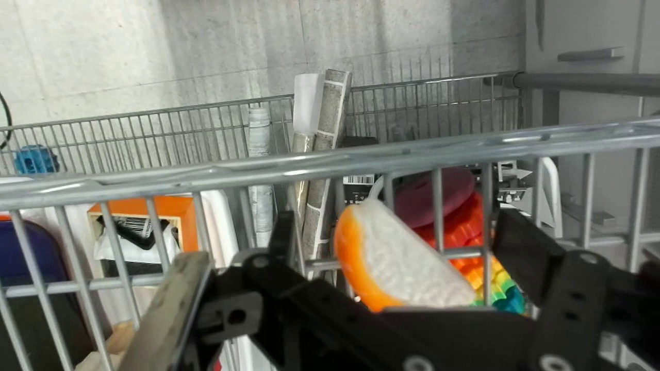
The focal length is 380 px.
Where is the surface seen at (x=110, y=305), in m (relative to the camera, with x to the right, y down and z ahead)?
(-0.391, 0.212, 0.671)

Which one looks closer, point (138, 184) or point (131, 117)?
point (138, 184)

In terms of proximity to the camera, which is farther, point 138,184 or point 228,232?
point 228,232

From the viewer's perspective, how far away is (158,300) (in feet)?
0.311

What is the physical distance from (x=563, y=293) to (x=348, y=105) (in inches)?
25.21

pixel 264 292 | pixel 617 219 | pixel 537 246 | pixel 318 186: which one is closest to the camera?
pixel 264 292

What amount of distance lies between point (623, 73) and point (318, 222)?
1.660ft

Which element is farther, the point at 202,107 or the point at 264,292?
the point at 202,107

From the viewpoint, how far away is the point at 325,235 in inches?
28.80

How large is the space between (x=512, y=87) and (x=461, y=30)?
16.7cm

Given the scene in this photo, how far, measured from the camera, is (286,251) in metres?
0.128

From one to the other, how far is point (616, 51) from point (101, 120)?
95.1 cm

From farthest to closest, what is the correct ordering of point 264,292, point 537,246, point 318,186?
1. point 318,186
2. point 537,246
3. point 264,292

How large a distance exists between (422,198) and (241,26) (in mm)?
535

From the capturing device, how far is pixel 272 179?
16.1 centimetres

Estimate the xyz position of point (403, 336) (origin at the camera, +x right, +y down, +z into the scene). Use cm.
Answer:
(1.5, 3.0, 7.6)

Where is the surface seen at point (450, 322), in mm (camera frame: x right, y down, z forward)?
(29, 33, 92)

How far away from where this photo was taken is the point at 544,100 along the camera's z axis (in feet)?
2.163

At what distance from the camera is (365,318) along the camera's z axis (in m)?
0.084

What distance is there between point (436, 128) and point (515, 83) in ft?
0.530

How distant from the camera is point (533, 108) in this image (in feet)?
2.290

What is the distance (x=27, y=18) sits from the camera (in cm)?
81.8

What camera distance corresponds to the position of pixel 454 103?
75.8 centimetres
